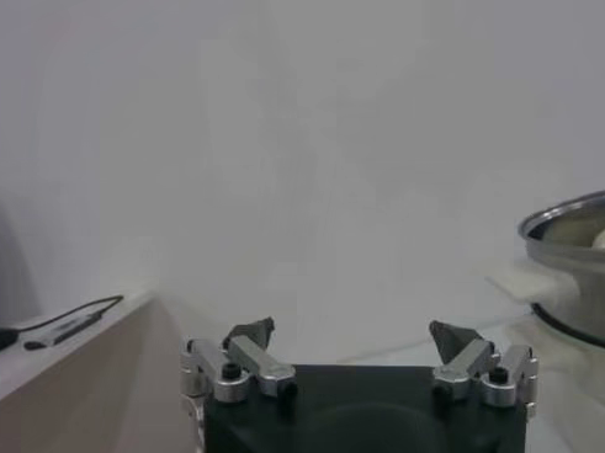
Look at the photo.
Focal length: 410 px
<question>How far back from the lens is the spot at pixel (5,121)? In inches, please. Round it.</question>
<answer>28</answer>
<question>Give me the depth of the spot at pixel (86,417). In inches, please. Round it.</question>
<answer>30</answer>
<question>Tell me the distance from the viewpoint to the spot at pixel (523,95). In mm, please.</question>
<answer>612</answer>
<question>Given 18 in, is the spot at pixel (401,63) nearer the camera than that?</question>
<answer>No</answer>
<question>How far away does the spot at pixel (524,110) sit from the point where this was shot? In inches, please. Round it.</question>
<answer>24</answer>
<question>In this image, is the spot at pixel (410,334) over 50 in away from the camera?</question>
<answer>No</answer>
